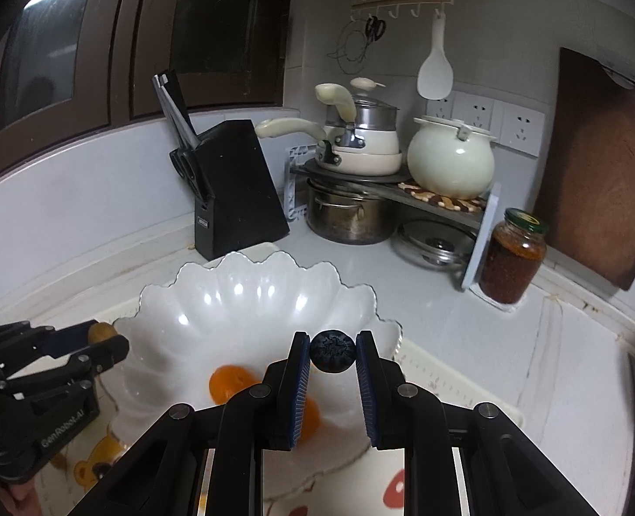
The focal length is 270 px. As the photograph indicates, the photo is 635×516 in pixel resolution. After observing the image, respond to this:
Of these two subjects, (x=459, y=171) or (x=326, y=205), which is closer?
(x=459, y=171)

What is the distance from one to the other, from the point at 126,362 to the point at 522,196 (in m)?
0.667

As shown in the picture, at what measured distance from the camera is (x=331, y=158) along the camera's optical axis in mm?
470

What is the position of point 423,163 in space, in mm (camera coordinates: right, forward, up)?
(174, 407, 159)

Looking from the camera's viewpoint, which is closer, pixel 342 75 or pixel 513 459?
pixel 513 459

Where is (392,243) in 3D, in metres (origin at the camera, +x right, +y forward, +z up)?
(0.155, 0.547, 0.030)

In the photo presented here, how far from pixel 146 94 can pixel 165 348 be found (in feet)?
1.485

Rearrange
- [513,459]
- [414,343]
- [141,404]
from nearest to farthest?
[513,459] → [141,404] → [414,343]

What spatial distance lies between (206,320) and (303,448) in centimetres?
19.4

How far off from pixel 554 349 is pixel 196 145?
0.621 metres

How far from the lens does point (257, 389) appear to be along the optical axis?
75 mm

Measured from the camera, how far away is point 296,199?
58.5 centimetres

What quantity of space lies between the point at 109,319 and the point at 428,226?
1.937ft

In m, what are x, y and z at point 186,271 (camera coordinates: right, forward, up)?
(-0.164, 0.310, -0.015)

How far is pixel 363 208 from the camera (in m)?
0.483

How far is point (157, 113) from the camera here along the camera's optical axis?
0.401 meters

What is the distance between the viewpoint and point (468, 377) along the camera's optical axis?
0.260 meters

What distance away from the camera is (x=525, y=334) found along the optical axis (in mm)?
313

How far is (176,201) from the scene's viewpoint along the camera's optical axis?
0.457 m

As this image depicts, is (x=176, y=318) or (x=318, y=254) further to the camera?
(x=318, y=254)

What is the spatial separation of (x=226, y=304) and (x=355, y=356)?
24.8 centimetres

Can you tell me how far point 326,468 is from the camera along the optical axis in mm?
134

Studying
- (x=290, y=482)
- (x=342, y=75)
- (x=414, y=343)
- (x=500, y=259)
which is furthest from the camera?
(x=342, y=75)
